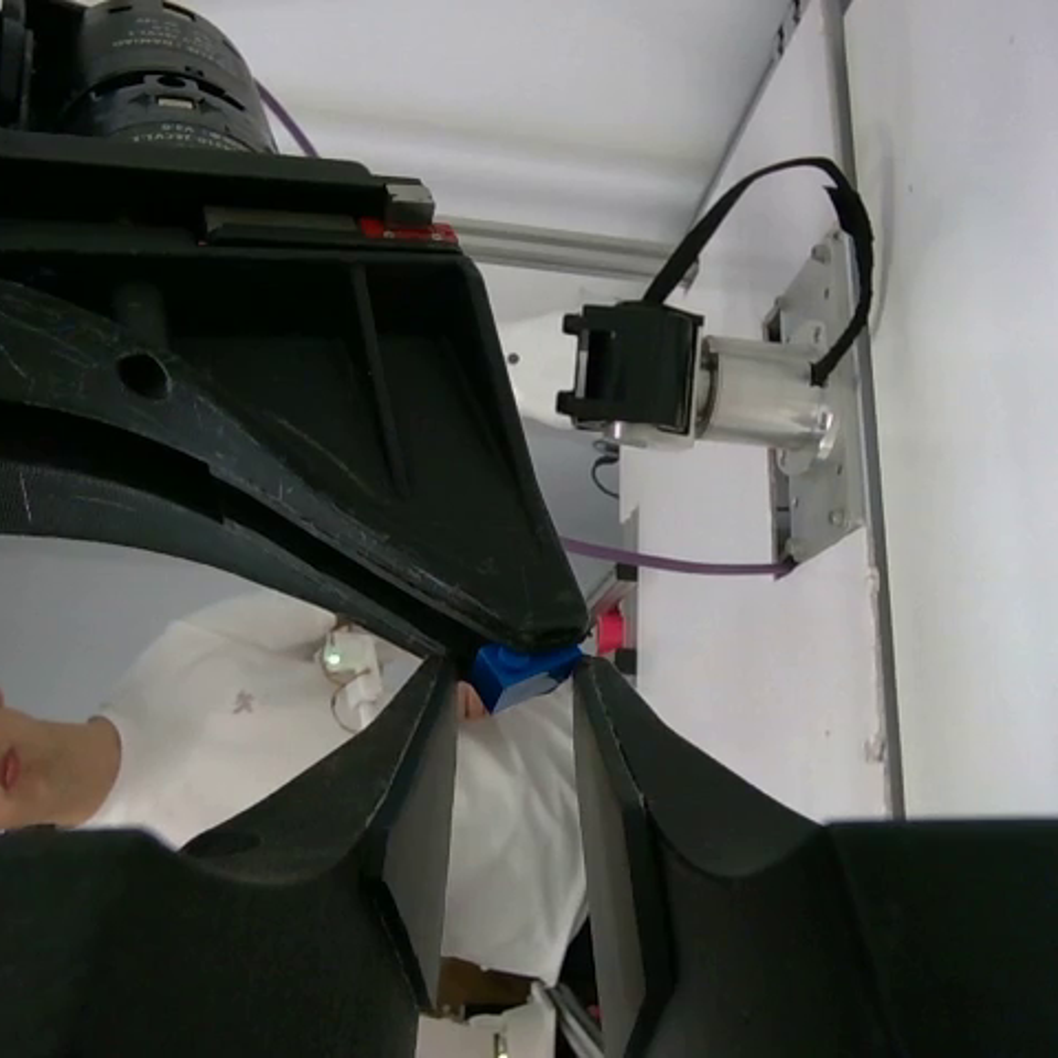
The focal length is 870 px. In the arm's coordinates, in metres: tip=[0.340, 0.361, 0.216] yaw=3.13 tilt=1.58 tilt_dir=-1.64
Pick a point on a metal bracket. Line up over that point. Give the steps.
Metal bracket: at (821, 397)
Spot straight below the gripper: right of the image
Gap right in the image ≈ -0.168 m
Gap up in the image ≈ 0.343 m
Image right, in the arm's axes = (cos(yaw), sin(yaw)) = (cos(3.13), sin(3.13)) = (-1.000, 0.012)
Image up, in the arm's axes = (-sin(yaw), cos(yaw)) = (-0.012, -1.000)
Move = gap right × image right + gap up × image up = -0.168 × (-1.000, 0.012) + 0.343 × (-0.012, -1.000) = (0.164, -0.345) m
New position = tip + move = (0.340, 0.361) + (0.164, -0.345) = (0.504, 0.016) m
Length of the move = √(0.164² + (-0.345)²) = 0.382 m
Lined up to begin with (within 0.02 m)? 0.382 ≥ 0.02, so no
